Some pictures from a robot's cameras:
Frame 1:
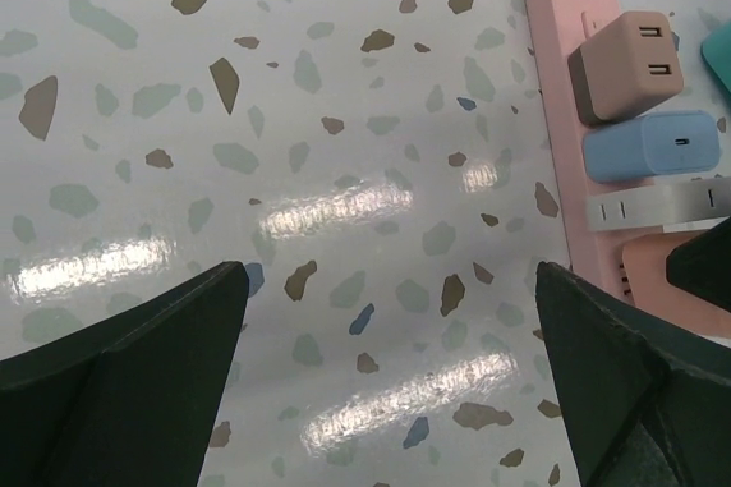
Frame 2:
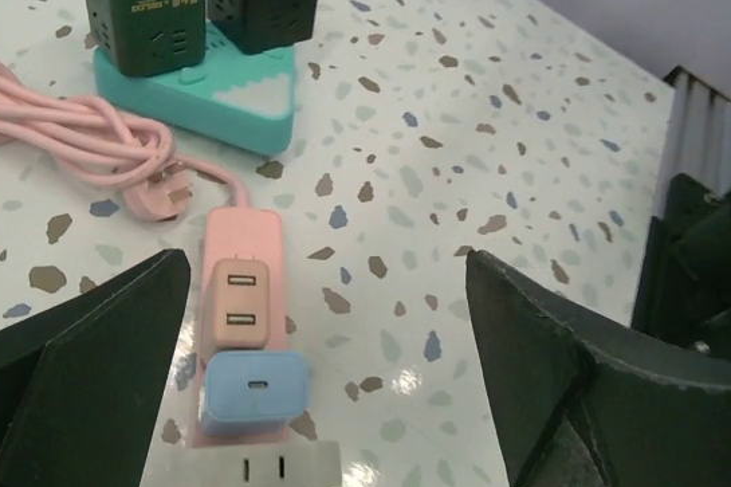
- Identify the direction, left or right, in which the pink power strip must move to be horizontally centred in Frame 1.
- left
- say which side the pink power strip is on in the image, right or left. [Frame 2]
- left
